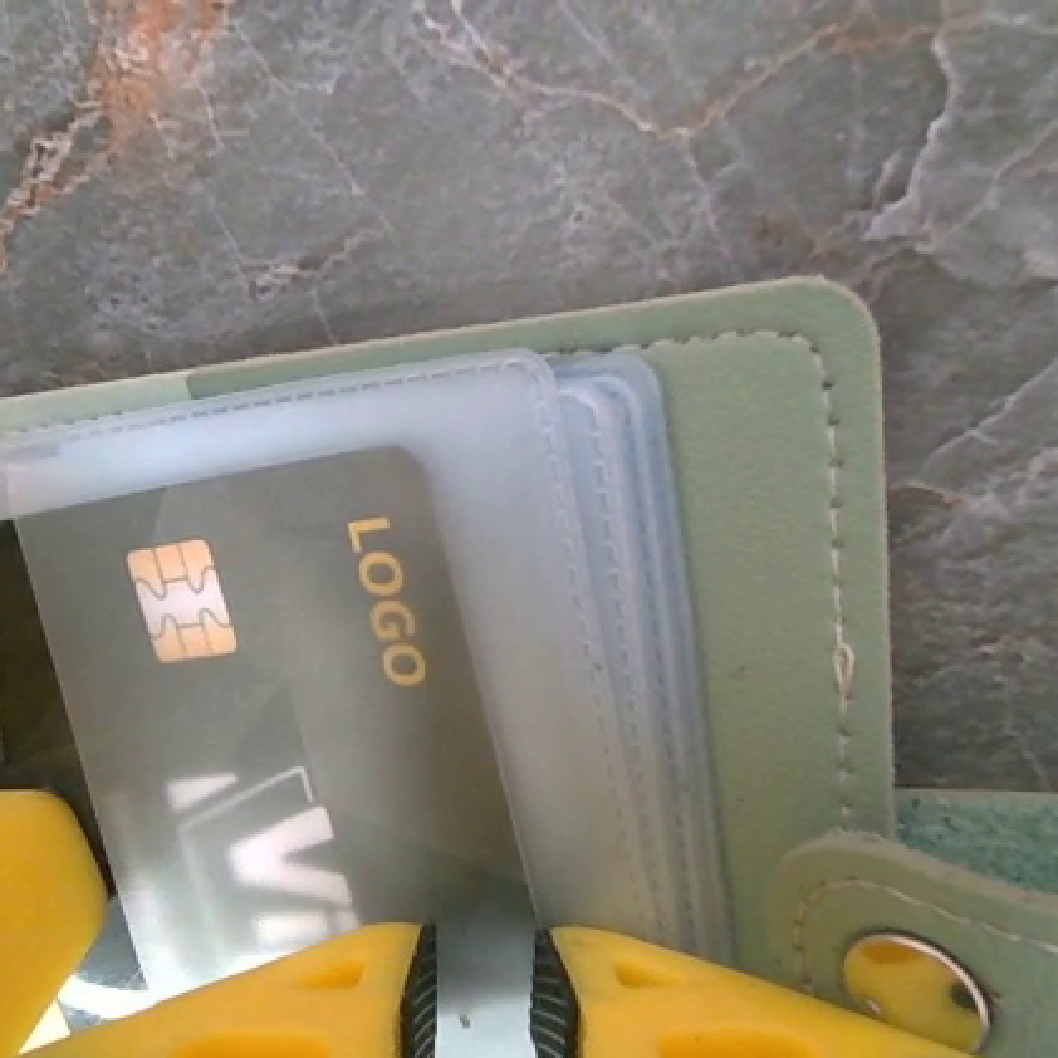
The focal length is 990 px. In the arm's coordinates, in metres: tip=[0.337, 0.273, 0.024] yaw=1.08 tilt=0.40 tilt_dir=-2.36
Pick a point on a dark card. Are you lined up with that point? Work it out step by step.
Dark card: pixel (267, 692)
Spot straight below the gripper: (494, 964)
Gap right in the image ≈ -0.019 m
Gap up in the image ≈ 0.027 m
Image right, in the arm's axes = (cos(yaw), sin(yaw)) = (cos(1.08), sin(1.08)) = (0.471, 0.882)
Image up, in the arm's axes = (-sin(yaw), cos(yaw)) = (-0.882, 0.471)
Move = gap right · image right + gap up · image up = -0.019 · (0.471, 0.882) + 0.027 · (-0.882, 0.471) = (-0.033, -0.004) m
Target = tip + move = (0.337, 0.273) + (-0.033, -0.004) = (0.304, 0.269) m
Distance to move = √((-0.033)² + (-0.004)²) = 0.033 m
Lined up (within 0.02 m)? 0.033 ≥ 0.02, so no
